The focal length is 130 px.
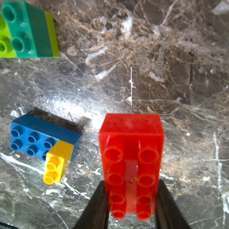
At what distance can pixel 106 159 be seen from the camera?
6.6cm

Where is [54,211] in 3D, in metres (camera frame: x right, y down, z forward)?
(-0.093, 0.144, 0.221)

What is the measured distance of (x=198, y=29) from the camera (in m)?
0.097

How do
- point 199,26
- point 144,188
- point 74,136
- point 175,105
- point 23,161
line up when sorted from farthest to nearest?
point 23,161 → point 74,136 → point 175,105 → point 199,26 → point 144,188

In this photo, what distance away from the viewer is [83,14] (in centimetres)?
11.1

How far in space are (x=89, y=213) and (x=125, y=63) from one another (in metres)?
0.106

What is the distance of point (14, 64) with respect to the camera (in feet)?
0.457

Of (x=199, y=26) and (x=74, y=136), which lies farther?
(x=74, y=136)

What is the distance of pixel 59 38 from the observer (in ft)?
0.400

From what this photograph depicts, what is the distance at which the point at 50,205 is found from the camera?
21.7 cm

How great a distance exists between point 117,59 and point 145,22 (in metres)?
0.036

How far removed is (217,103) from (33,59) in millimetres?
182

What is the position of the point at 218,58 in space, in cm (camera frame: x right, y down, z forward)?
(9.2, -4.6, 10.1)

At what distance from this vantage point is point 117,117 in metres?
0.074

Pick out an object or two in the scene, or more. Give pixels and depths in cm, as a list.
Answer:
- long red brick (131,139): 6.3 cm

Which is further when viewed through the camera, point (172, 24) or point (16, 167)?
point (16, 167)

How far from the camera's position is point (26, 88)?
146 millimetres

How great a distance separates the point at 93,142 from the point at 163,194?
100 mm
